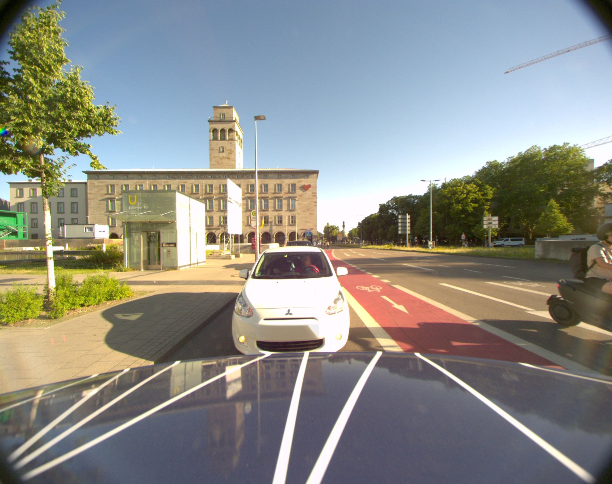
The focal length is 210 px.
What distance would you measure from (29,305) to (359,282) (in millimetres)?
8672

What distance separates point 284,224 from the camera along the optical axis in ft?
184

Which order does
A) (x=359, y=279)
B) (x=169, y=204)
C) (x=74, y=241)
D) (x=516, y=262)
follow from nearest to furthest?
(x=359, y=279) < (x=169, y=204) < (x=516, y=262) < (x=74, y=241)

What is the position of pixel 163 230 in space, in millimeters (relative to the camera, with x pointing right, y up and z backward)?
(-7580, 746, -11296)

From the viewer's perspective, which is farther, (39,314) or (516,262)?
(516,262)

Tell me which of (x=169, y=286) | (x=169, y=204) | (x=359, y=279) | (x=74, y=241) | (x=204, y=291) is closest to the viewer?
(x=204, y=291)

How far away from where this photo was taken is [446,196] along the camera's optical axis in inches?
2234

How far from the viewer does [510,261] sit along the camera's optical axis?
43.6ft

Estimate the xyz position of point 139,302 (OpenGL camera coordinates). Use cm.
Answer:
(-455, -159, -585)

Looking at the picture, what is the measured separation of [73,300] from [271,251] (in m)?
24.1

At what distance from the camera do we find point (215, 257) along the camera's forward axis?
18552 mm

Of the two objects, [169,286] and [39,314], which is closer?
[39,314]

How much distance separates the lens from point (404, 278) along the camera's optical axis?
29.6ft

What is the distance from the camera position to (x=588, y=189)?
4787cm

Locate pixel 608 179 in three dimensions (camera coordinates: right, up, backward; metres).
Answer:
(66.90, 14.35, -47.79)

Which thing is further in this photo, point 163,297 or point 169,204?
point 169,204

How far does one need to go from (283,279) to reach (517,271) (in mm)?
11417

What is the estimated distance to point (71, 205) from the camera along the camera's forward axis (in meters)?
58.3

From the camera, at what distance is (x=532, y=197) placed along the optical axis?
50.7 metres

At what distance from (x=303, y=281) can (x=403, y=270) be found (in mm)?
8892

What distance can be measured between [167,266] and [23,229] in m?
67.2

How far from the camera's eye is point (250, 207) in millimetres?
55905

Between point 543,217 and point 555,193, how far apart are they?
39.6 meters
